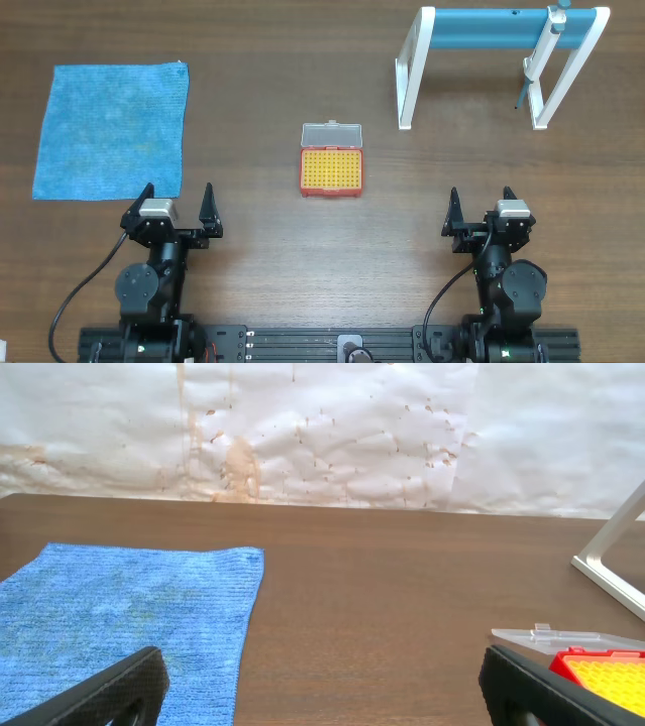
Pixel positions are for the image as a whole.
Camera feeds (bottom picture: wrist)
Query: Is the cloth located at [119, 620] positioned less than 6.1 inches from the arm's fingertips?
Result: no
